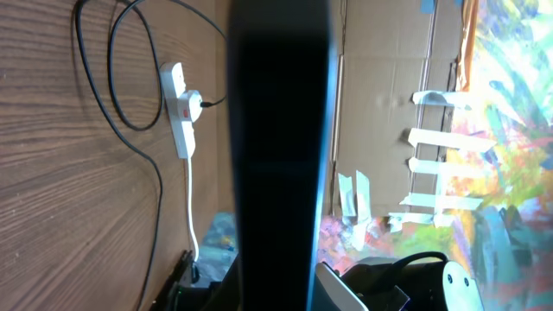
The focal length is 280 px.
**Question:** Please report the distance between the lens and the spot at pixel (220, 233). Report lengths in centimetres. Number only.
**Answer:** 110.2

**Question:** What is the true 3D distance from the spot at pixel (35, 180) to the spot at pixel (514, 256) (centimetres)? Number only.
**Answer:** 159.0

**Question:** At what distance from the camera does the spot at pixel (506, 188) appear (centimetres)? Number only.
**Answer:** 111.3

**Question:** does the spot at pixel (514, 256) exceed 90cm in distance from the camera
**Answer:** yes

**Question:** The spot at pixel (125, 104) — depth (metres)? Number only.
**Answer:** 0.399

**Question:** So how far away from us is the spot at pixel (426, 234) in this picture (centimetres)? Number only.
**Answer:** 115.7

